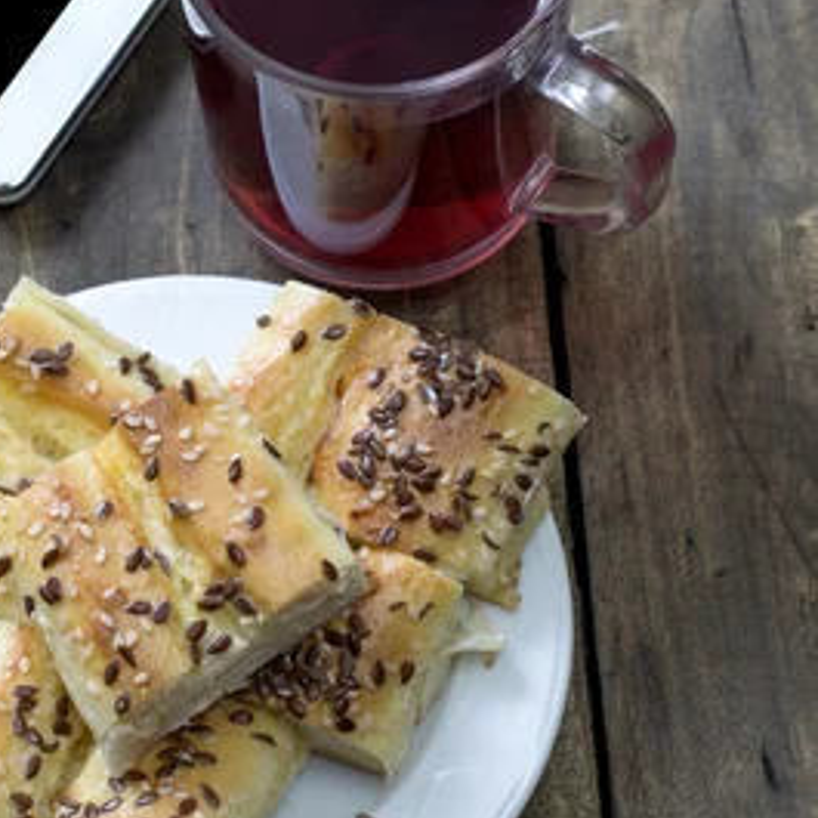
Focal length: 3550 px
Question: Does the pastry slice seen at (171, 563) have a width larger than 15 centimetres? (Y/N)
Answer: N

